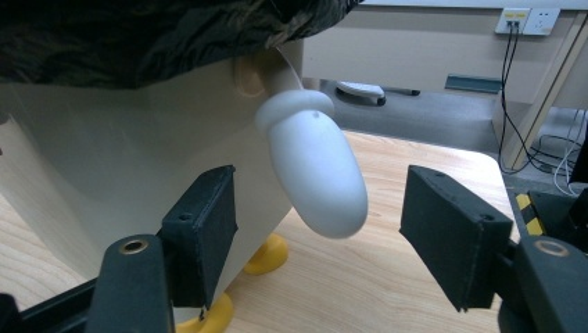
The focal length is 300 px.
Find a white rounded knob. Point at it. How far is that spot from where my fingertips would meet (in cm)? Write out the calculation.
Where the fingertips would meet: pixel (317, 183), depth ≈ 11.2 cm
White rounded knob: pixel (312, 158), depth ≈ 9.4 cm
Forward = object depth - fingertip depth = 9.4 - 11.2 = -1.8 cm
Right of the fingertips ≈ -0.3 cm
Down from the fingertips ≈ -0.9 cm
Straight-line distance = √(forward² + right² + down²) = √((-1.8)² + (-0.3)² + (-0.9)²) = 2.0 cm
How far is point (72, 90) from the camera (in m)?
0.079
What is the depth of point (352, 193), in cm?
9.3
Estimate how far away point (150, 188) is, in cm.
10.3
